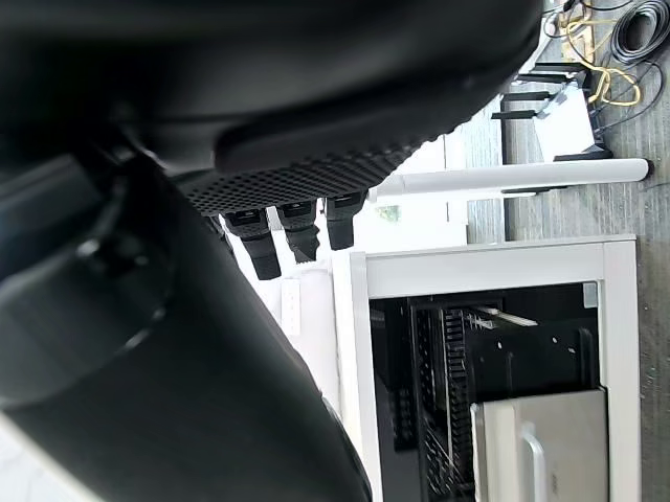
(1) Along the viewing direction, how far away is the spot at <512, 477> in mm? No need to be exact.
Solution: Maybe 506 millimetres.
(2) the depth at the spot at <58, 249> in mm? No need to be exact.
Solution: It's about 42 millimetres away.
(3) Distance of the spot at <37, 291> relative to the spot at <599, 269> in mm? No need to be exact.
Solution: Around 924 millimetres.
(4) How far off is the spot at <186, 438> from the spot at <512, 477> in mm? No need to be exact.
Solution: About 638 millimetres apart.
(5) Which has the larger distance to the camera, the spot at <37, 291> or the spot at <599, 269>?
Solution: The spot at <599, 269> is further away.
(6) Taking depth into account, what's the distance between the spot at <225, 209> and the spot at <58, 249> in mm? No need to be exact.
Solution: That's roughly 47 millimetres.
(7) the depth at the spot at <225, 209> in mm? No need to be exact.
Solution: It's roughly 87 millimetres from the lens.
